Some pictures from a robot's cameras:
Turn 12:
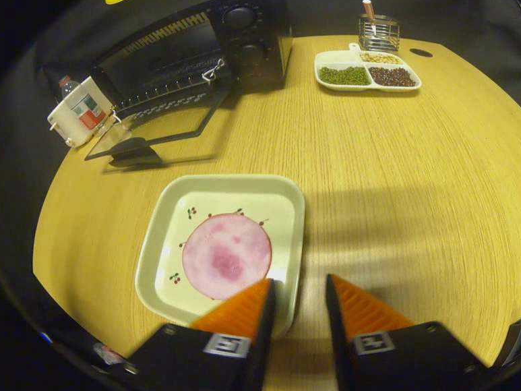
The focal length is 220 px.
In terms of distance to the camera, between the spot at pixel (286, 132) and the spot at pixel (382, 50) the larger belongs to the spot at pixel (382, 50).
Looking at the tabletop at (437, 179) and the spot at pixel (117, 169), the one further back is the spot at pixel (117, 169).
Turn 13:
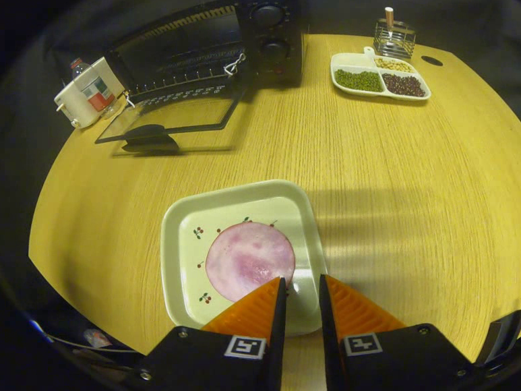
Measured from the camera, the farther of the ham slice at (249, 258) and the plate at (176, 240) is the plate.
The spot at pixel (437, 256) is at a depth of 5.4 in.
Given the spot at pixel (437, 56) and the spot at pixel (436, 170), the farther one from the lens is the spot at pixel (437, 56).
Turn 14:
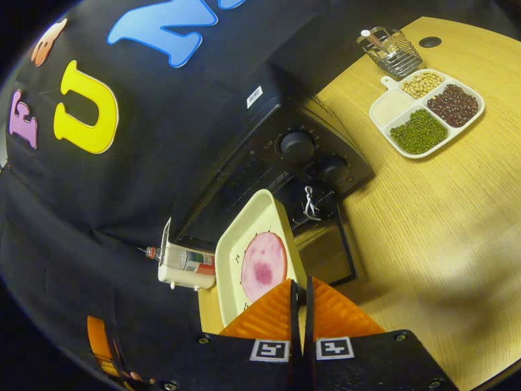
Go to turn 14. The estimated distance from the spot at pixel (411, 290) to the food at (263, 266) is 6.7 in.
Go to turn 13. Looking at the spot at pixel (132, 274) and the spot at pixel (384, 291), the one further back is the spot at pixel (132, 274).
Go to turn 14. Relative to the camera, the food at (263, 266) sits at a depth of 7.0 in.
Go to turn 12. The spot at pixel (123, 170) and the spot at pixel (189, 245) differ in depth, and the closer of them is the spot at pixel (189, 245).
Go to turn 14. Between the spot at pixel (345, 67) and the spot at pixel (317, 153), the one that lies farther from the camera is the spot at pixel (345, 67).
